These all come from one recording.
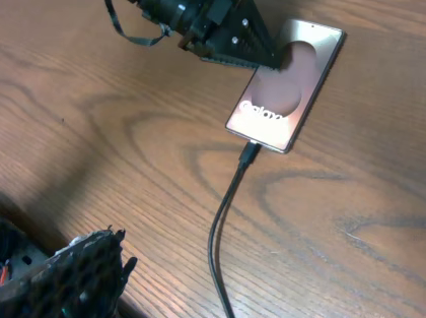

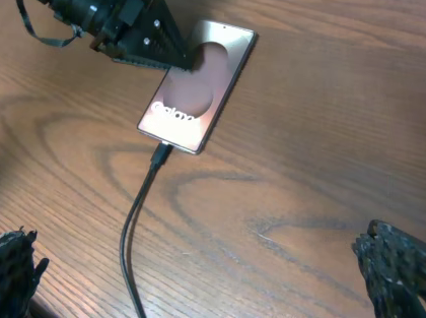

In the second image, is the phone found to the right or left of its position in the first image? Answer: left
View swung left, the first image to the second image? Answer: no
